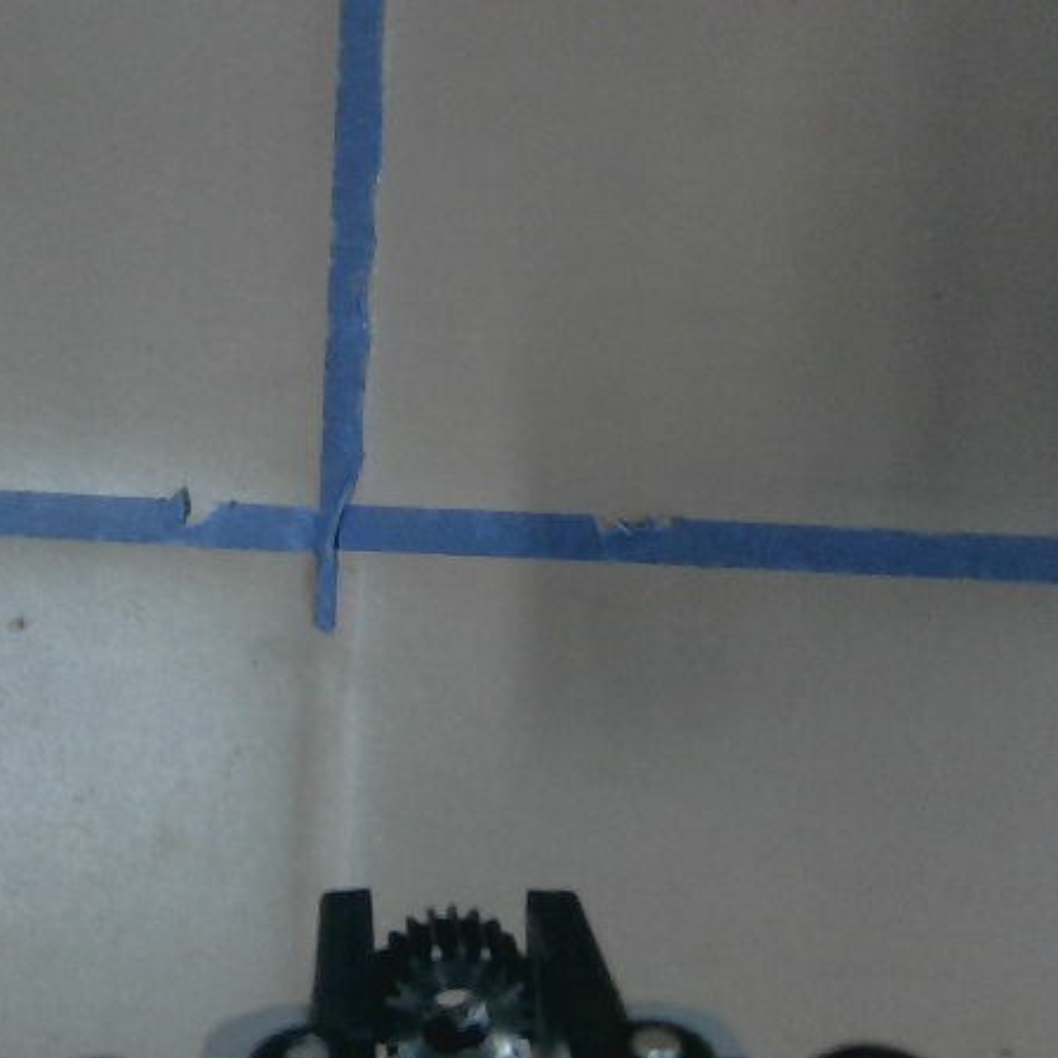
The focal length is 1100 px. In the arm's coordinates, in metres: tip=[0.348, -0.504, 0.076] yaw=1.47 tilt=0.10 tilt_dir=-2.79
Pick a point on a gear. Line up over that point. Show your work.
Gear: at (453, 967)
Spot straight below the gripper: (448, 960)
Error right in the image ≈ 0.000 m
Error up in the image ≈ 0.004 m
Image right, in the arm's axes = (cos(yaw), sin(yaw)) = (cos(1.47), sin(1.47)) = (0.101, 0.995)
Image up, in the arm's axes = (-sin(yaw), cos(yaw)) = (-0.995, 0.101)
Move = error right * image right + error up * image up = 0.000 * (0.101, 0.995) + 0.004 * (-0.995, 0.101) = (-0.004, 0.000) m
Goal = tip + move = (0.348, -0.504) + (-0.004, 0.000) = (0.344, -0.504) m
Distance to move = sqrt((-0.004)^2 + 0.000^2) = 0.004 m
Lined up already (within 0.02 m)? 0.004 < 0.02, so yes
